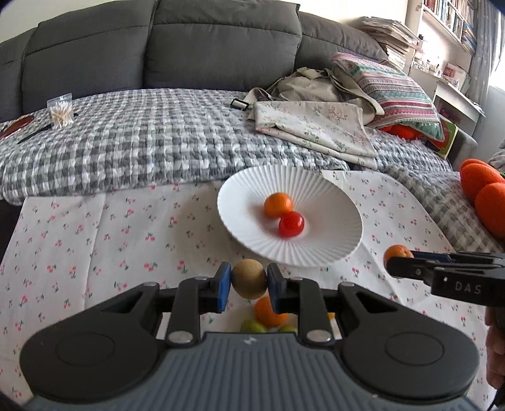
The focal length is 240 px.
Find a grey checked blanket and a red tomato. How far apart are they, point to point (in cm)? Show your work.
Grey checked blanket: at (142, 139), depth ≈ 38.7 cm
Red tomato: at (291, 224), depth ≈ 31.6 cm
Difference across the image ≈ 29.4 cm
Depth difference = 38.7 − 31.6 = 7.1 cm
Straight-line distance = √(difference across the image² + depth difference²) = √(29.4² + 7.1²) = 30.2 cm
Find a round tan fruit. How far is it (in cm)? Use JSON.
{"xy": [248, 278], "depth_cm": 13.2}
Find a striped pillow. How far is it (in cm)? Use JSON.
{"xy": [395, 85], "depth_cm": 58.4}
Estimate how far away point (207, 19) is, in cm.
65.1
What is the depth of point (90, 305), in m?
0.214
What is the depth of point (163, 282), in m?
0.259
